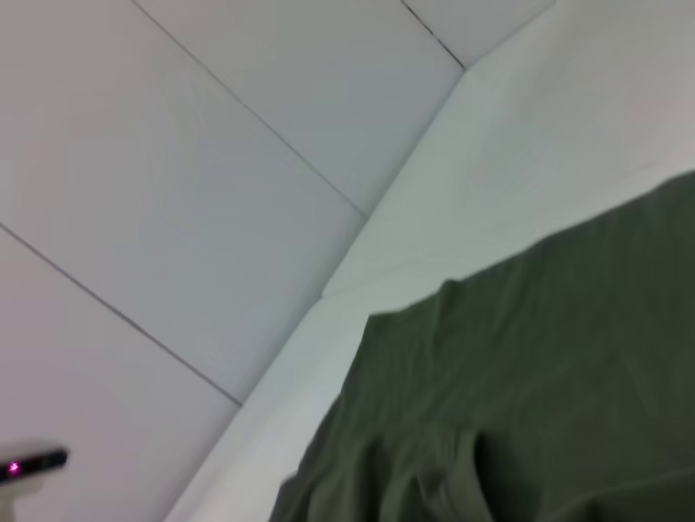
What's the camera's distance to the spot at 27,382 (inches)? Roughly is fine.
34

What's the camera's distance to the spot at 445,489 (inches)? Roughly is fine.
16

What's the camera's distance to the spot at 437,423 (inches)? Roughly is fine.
19

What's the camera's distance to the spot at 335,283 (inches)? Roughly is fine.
41

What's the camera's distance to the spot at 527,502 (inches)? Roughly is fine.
14

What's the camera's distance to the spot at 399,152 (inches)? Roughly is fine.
46

